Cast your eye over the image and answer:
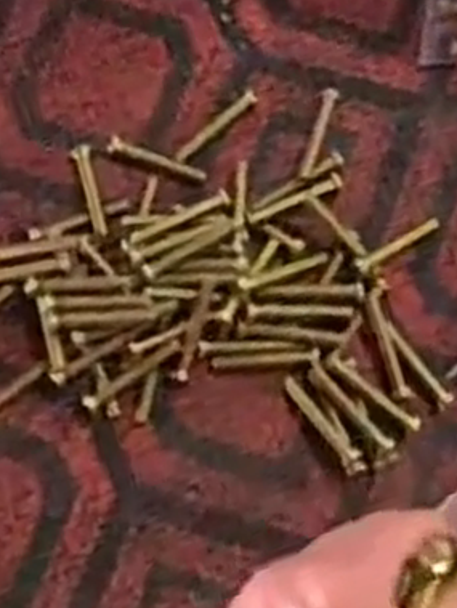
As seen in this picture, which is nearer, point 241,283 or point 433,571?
point 433,571

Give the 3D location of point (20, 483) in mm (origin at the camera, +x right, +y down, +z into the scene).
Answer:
(-100, 84, 567)

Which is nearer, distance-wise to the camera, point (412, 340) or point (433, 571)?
point (433, 571)

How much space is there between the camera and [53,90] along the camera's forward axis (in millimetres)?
602

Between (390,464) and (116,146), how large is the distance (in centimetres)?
21.5

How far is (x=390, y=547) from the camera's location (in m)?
0.390

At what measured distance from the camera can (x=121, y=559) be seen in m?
0.557

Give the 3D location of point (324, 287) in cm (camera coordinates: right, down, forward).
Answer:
(4.8, -0.8, 56.3)

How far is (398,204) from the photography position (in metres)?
0.576

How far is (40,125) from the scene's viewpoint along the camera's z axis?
1.957ft

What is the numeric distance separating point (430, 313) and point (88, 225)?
7.07 inches

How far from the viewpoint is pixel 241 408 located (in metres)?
0.562

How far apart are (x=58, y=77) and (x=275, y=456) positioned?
23.2cm

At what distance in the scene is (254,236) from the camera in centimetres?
57.6

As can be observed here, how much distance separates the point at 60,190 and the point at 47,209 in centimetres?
1.2

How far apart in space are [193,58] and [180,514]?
238 mm

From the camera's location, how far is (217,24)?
0.609 m

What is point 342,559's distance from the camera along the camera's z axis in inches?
14.92

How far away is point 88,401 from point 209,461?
0.214 ft

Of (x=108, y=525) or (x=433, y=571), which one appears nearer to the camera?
(x=433, y=571)

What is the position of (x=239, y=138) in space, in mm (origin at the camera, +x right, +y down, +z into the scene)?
(6, -87, 588)
